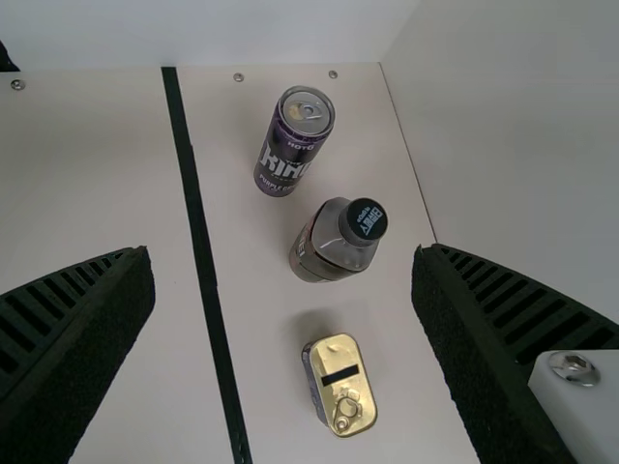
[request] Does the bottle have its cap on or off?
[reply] The bottle has its cap on.
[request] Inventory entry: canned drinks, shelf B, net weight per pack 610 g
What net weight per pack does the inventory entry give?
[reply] 610 g
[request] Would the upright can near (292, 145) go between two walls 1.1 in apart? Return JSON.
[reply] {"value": false}
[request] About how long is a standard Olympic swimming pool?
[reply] 50 metres
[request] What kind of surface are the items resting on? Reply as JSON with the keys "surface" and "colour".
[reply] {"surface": "flat panel or tabletop", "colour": "off-white"}
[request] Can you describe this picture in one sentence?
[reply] A view from above, between two black gripper fingers, shows a purple drink can, a bottle with a dark cap and a gold-topped tin on a pale surface with a black strip running across it.
